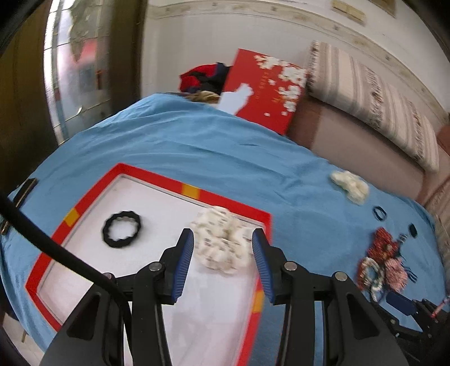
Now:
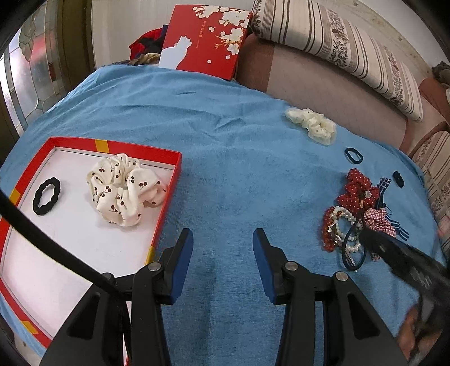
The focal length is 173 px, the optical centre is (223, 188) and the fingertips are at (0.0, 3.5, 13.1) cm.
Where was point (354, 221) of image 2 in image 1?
[378, 269]
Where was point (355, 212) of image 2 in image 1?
[379, 261]
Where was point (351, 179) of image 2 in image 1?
[377, 235]
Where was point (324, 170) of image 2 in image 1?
[359, 228]
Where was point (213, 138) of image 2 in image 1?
[283, 198]
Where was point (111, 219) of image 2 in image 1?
[221, 267]
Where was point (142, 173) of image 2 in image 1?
[249, 231]
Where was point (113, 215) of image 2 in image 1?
[223, 264]
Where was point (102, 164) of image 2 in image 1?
[210, 217]
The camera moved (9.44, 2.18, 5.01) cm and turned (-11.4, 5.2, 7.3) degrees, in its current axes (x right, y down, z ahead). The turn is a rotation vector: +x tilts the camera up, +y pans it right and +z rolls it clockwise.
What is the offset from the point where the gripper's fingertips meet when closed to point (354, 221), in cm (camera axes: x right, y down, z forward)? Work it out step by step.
Same point in image 1: (378, 269)
Lens distortion: too large to triangulate
Estimated depth ≈ 20.3 cm
Right of the camera ≈ 19.7 cm
Down from the camera ≈ 4.9 cm
From the fingertips = (right, down, depth) - fingertips = (19.7, 4.9, 20.3) - (0.0, 3.5, 13.1) = (19.7, 1.4, 7.2) cm
Would the fingertips close on that exact spot? no
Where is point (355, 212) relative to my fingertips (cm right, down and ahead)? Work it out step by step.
Same point in image 1: (379, 261)
Lens distortion: too large to triangulate
Estimated depth ≈ 20.4 cm
Right of the camera ≈ 19.9 cm
Down from the camera ≈ 3.6 cm
From the fingertips = (right, down, depth) - fingertips = (19.9, 3.6, 20.4) - (0.0, 3.5, 13.1) = (19.9, 0.1, 7.3) cm
Would the fingertips close on that exact spot? no
